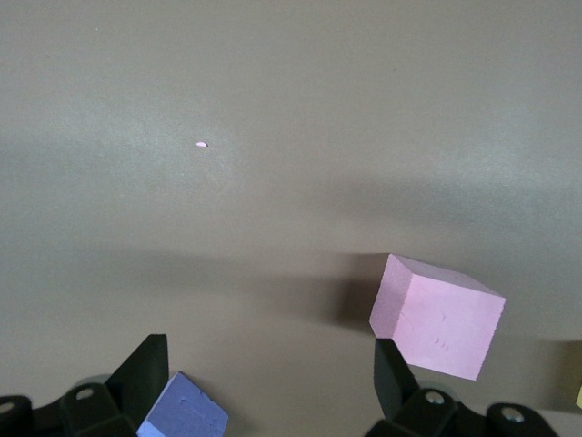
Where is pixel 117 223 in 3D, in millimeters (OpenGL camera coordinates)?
(-140, -1, -278)

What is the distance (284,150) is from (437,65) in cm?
13.1

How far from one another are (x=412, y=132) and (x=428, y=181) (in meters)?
0.040

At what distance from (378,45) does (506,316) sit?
0.238m

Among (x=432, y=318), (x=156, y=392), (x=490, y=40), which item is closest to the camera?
(x=156, y=392)

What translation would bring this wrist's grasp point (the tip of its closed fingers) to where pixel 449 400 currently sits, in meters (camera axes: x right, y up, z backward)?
(0.056, 0.010, 0.061)

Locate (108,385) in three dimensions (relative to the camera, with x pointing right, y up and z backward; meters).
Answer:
(-0.061, -0.054, -0.115)

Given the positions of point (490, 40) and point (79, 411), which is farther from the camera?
point (490, 40)

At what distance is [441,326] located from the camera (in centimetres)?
22.7

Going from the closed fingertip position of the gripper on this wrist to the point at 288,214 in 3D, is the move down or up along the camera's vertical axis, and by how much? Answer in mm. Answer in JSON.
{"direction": "up", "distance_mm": 69}

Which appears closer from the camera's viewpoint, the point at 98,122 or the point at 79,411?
the point at 79,411

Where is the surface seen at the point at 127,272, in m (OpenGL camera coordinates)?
(-0.134, -0.041, -0.284)

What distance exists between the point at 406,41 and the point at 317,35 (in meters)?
0.065

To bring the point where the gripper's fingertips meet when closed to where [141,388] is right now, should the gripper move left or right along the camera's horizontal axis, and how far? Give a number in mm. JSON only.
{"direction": "left", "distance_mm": 45}

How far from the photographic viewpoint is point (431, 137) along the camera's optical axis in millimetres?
268

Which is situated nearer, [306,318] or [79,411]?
[79,411]

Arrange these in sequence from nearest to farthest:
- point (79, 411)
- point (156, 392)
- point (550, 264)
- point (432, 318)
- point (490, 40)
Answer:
point (79, 411), point (156, 392), point (432, 318), point (490, 40), point (550, 264)

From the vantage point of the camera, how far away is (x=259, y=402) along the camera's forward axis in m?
0.299

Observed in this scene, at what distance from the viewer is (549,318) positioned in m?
0.288

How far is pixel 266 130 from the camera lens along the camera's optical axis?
0.880ft

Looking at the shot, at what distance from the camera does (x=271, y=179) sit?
0.897ft

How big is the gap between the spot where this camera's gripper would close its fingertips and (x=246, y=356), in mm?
141

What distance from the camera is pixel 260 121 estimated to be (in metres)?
0.267

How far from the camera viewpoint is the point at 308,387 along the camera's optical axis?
0.297 metres

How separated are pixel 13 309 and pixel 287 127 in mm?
270

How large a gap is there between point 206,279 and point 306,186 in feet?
0.359

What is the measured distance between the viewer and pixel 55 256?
28.2cm
